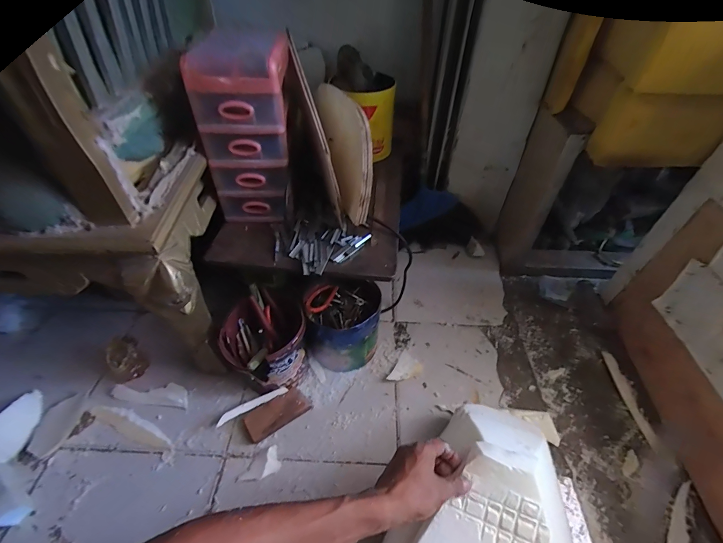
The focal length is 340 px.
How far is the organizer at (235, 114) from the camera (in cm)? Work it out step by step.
Opposite edges: (234, 29), (237, 222)
Physical size ≈ 33.2 cm
Apparent size = sqrt((237 - 234)^2 + (222 - 29)^2) = 193 px
Distance from the camera = focal length * physical size / apparent size = 340 * 33.2 / 193 = 58.5 cm
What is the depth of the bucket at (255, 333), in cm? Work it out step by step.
Opposite edges: (263, 287), (263, 391)
Physical size ≈ 19.5 cm
Apparent size = 391 - 287 = 104 px
Distance from the camera = focal length * physical size / apparent size = 340 * 19.5 / 104 = 63.8 cm
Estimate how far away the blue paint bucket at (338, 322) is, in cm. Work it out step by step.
Opposite edges: (343, 280), (343, 372)
Physical size ≈ 18.5 cm
Apparent size = 372 - 280 = 92 px
Distance from the camera = focal length * physical size / apparent size = 340 * 18.5 / 92 = 68.4 cm
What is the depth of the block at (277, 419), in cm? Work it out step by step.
Opposite edges: (246, 432), (304, 395)
Physical size ≈ 12.6 cm
Apparent size = sqrt((304 - 246)^2 + (432 - 395)^2) = 69 px
Distance from the camera = focal length * physical size / apparent size = 340 * 12.6 / 69 = 62.1 cm
